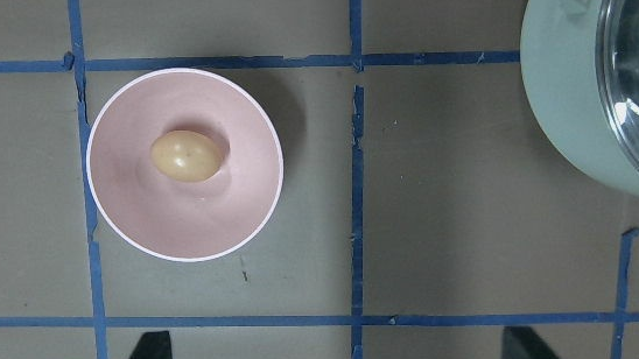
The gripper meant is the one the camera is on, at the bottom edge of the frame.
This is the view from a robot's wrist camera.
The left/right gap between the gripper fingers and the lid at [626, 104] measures 0.195 metres to the right.
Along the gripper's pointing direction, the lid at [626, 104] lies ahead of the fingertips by 0.179 metres.
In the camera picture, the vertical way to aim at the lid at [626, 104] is up.
